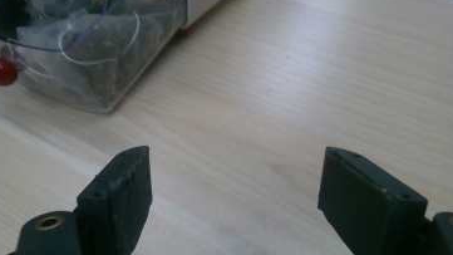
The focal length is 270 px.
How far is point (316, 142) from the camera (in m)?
0.190
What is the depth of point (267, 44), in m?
0.257
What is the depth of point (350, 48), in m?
0.261
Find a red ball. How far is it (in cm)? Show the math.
Pixel: (0, 72)
Opposite edges: (0, 58), (0, 84)
Size in the image = 84 - 58 = 26 px
True size ≈ 1.6 cm
Distance from the camera = focal length × true size / size in the image = 270 × 1.6 / 26 = 16.6 cm
